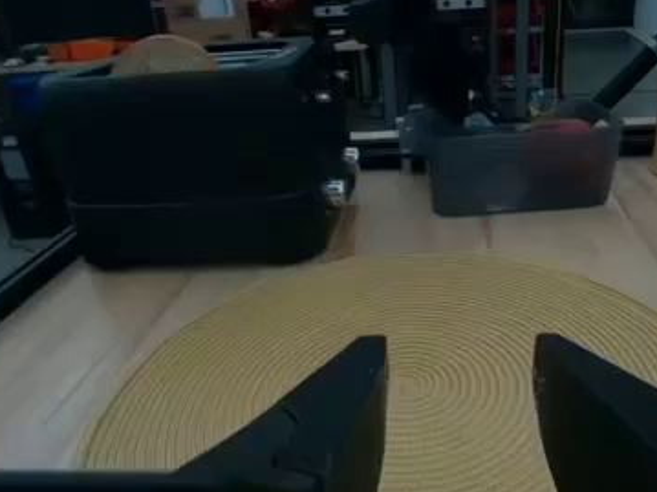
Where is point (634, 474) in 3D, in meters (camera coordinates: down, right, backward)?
(0.027, 0.036, -0.065)

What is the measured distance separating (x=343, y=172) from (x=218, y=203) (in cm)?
15.6

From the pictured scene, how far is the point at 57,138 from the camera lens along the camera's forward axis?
20.37 inches

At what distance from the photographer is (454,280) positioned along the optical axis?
18.05 inches

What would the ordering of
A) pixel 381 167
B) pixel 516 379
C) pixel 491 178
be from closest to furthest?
pixel 516 379
pixel 491 178
pixel 381 167

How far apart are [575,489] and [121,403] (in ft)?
1.10

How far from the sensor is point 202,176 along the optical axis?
507 mm

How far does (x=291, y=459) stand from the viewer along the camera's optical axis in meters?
0.06

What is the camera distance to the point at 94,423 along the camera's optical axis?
360mm

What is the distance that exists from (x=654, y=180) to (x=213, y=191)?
0.47 meters

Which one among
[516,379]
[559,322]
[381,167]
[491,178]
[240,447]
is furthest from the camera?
[381,167]

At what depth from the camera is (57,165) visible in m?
0.53

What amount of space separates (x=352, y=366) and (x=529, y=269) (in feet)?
1.31

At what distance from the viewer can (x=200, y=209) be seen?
1.706ft

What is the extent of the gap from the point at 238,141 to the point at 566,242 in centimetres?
28.9

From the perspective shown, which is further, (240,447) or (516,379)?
(516,379)

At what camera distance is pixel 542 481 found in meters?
0.27

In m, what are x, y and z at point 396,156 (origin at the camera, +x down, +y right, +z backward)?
(-0.115, 0.088, -0.758)

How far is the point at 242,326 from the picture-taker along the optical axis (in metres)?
0.44

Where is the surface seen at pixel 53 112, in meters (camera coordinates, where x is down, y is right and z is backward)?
(-0.106, -0.215, -0.509)

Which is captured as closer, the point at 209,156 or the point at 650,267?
the point at 650,267

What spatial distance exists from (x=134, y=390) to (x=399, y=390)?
164 millimetres

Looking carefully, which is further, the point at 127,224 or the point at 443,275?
the point at 127,224
